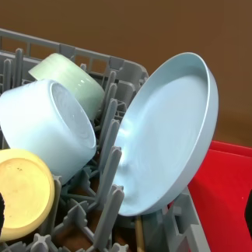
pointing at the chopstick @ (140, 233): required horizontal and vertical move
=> 0.017 metres right; 0.158 metres down
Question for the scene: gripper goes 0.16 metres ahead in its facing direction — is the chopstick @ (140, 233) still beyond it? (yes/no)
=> no
